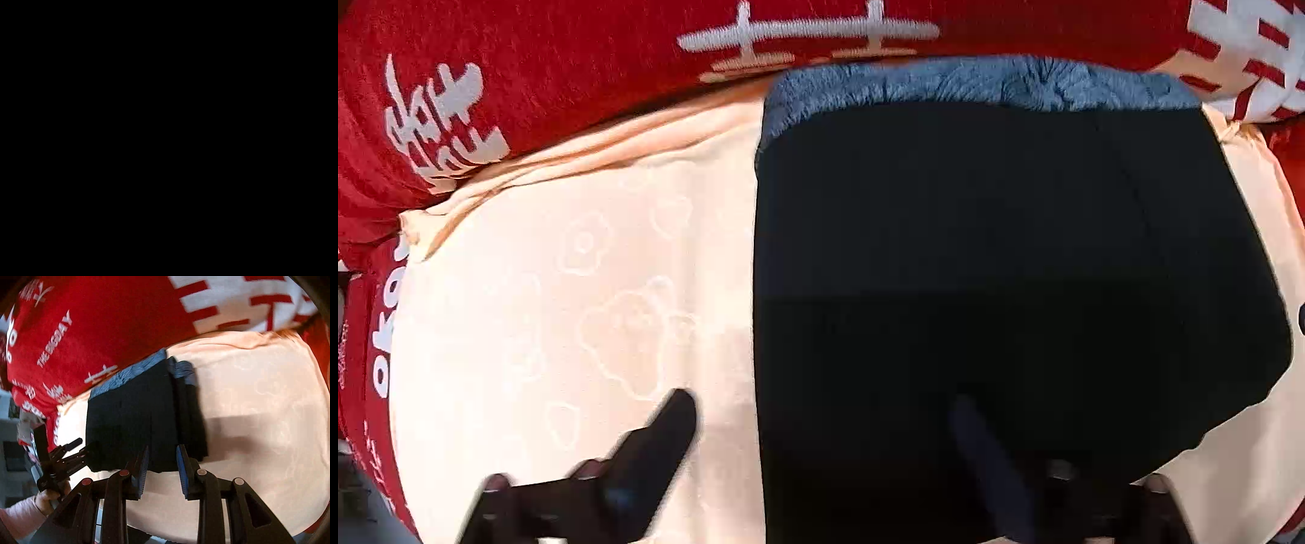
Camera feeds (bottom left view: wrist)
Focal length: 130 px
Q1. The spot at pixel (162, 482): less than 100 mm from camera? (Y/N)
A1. N

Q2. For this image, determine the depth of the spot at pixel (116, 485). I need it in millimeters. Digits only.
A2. 63

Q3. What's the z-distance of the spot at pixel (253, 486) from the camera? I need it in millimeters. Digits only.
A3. 139

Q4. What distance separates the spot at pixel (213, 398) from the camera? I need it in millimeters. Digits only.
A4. 206

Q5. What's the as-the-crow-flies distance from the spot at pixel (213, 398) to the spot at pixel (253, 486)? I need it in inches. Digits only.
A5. 6.5

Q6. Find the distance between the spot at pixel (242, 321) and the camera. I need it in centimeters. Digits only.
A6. 15.7

